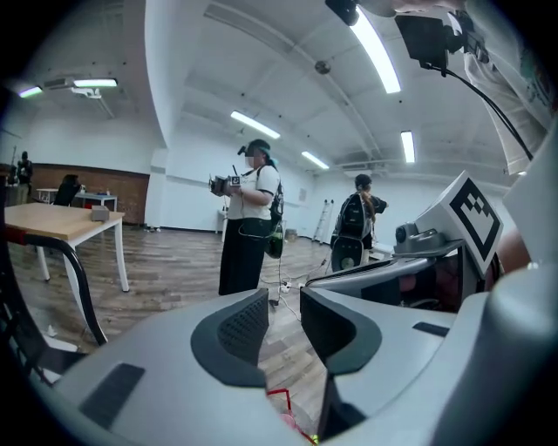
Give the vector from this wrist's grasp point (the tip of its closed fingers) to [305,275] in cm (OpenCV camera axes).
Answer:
(37.4, 88.9, 210.9)

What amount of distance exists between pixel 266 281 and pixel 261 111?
3.734 m

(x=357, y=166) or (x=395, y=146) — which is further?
(x=357, y=166)

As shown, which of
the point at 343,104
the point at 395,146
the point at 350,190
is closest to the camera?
the point at 343,104

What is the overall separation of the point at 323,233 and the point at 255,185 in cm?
492.8

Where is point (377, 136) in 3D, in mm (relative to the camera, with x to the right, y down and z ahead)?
(2542, -2354, 2791)

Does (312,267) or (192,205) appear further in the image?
(192,205)

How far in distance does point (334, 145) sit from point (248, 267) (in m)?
4.422

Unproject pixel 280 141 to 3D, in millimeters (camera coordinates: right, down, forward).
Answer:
(-116, -2638, 3923)

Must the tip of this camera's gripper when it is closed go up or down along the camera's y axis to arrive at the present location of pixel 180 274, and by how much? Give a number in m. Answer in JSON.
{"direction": "down", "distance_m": 0.625}

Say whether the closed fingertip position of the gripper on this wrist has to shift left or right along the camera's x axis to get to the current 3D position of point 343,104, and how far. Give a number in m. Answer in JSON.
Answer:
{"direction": "right", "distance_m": 1.242}

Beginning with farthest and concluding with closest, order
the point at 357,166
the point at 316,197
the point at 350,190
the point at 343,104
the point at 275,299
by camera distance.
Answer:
1. the point at 316,197
2. the point at 350,190
3. the point at 357,166
4. the point at 343,104
5. the point at 275,299

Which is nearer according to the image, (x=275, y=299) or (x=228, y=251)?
(x=228, y=251)

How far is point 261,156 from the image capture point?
3.388 ft

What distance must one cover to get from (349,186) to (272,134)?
3.490 metres

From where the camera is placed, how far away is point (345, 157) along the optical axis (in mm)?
4263

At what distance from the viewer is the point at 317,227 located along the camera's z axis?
5616 millimetres

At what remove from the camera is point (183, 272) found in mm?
1469

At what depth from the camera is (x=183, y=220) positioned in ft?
11.024

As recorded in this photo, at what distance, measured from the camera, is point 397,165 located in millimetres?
3179

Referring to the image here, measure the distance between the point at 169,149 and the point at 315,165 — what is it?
5.133 meters

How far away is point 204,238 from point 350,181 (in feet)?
17.615

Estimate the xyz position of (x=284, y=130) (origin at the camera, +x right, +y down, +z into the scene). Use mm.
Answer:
(22, -2552, 3229)

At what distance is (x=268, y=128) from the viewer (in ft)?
8.827

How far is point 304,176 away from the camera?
5.676m

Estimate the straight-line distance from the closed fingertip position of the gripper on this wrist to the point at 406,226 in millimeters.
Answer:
144

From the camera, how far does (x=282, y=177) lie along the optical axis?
5.038 metres
